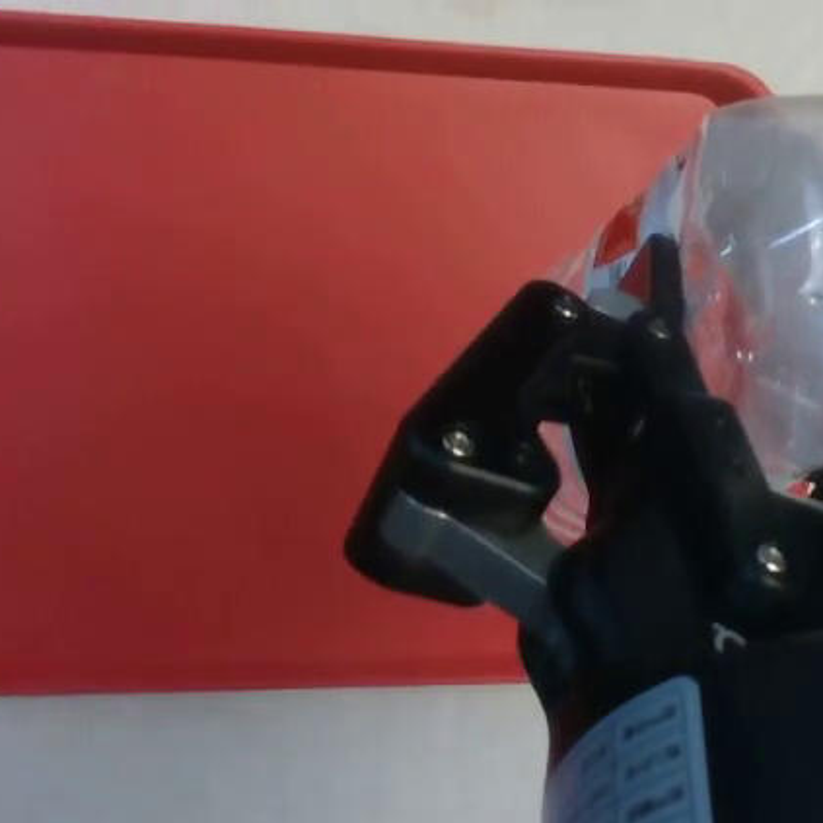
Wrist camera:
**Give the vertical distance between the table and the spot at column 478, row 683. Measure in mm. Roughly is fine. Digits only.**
17

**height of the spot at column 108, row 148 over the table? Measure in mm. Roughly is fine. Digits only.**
0

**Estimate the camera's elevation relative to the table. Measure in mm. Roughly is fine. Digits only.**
504

